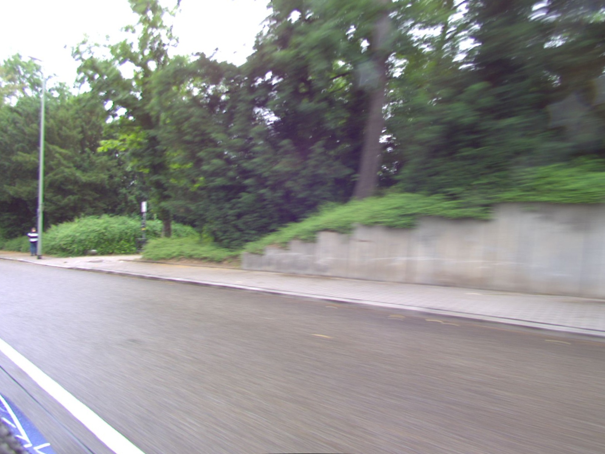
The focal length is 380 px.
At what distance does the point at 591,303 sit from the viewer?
234 inches

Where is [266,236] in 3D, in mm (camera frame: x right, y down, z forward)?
(-1194, 301, 12505)

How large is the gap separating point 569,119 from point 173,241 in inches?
592

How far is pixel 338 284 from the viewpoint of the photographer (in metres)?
8.68

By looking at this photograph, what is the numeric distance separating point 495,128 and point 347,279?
4.58m

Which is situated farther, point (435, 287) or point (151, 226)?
point (151, 226)

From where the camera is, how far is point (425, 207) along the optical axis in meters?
7.98

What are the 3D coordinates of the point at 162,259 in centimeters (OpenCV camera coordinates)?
(-574, 129, 1555)

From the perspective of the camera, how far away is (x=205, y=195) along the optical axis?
16.1 meters

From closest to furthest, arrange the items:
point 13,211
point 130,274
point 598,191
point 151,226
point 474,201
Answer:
1. point 598,191
2. point 474,201
3. point 130,274
4. point 151,226
5. point 13,211

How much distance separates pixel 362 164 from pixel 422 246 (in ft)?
11.8

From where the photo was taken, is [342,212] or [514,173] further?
[342,212]

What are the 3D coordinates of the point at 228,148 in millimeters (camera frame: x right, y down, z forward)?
(-2319, -2395, 11969)

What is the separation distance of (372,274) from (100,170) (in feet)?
76.2

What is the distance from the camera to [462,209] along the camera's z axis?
7.50 meters

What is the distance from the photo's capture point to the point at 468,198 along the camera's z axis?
748 centimetres

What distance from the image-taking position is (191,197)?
15.1m

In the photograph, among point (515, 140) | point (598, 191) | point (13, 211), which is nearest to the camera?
point (598, 191)

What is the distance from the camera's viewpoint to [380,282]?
8663 mm

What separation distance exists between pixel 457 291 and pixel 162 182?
11897mm

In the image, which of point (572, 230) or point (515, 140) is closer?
point (572, 230)

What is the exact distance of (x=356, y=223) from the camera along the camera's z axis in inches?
361

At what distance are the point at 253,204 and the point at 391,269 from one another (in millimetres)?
5252
